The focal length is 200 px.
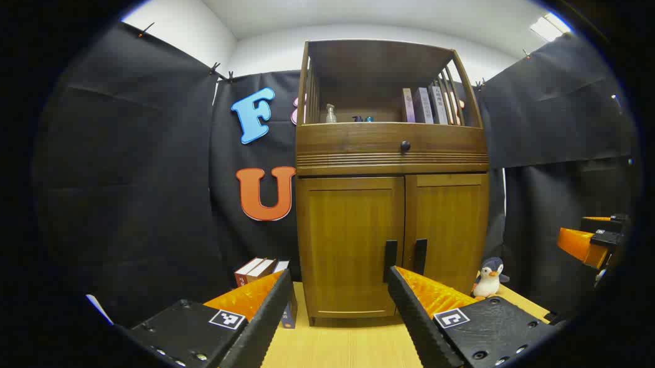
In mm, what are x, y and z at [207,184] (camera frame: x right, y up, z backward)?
(-620, -5, -890)

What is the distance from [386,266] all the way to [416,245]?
10.1 cm

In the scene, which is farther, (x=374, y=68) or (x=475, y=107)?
(x=374, y=68)

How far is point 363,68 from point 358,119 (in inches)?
10.24

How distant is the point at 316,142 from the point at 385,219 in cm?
28.1

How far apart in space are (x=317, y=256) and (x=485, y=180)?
0.524 meters

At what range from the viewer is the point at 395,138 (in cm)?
47.6

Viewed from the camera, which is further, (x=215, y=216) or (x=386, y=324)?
(x=215, y=216)

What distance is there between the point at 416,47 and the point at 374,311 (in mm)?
1001

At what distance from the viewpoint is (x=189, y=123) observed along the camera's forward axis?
0.774 meters

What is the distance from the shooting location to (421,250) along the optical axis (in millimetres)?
450

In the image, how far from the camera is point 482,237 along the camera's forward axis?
43.2 cm

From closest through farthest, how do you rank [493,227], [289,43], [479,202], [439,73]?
[479,202] < [439,73] < [493,227] < [289,43]

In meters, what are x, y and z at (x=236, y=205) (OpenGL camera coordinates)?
(-0.478, -0.127, -0.967)

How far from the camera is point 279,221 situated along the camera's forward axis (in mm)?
963

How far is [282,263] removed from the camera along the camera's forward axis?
624mm

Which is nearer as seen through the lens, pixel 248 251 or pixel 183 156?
pixel 183 156

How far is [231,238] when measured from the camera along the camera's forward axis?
37.84 inches

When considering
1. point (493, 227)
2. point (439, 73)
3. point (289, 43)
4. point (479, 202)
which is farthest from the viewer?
point (289, 43)

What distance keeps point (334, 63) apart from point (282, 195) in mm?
722

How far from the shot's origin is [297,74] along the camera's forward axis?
1.004 meters

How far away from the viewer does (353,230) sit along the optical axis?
47.9 centimetres

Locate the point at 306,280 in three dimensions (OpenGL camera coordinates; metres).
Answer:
(-0.063, -0.305, -0.493)
